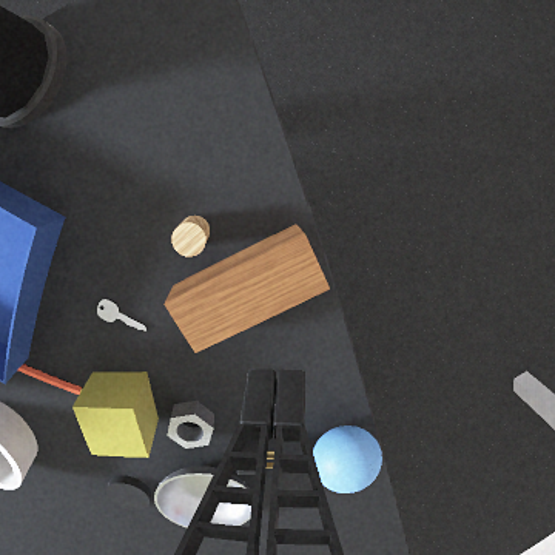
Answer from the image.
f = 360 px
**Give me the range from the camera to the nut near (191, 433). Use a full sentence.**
The z-distance from the camera to the nut near (191, 433) is 0.304 m.

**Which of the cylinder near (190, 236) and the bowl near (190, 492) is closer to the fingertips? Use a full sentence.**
Relative to the fingertips, the closer of the bowl near (190, 492) and the cylinder near (190, 236) is the cylinder.

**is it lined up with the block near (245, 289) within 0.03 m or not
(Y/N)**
N

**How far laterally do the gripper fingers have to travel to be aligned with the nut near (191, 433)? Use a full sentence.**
The lateral move that lines the hand up with the nut near (191, 433) is 0.092 m to the left.

